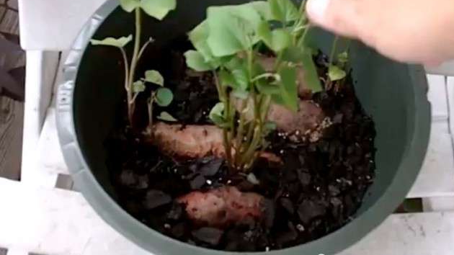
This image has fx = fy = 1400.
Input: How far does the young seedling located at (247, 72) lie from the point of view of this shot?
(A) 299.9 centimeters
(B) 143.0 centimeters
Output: (B) 143.0 centimeters
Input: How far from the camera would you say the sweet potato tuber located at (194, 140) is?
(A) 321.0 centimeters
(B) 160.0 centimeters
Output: (B) 160.0 centimeters
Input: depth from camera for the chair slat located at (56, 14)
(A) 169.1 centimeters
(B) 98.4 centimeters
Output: (A) 169.1 centimeters
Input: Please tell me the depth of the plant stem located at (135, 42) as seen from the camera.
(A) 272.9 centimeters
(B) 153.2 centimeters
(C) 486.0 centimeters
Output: (B) 153.2 centimeters
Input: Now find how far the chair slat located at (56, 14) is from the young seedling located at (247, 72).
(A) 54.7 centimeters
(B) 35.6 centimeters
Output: (B) 35.6 centimeters
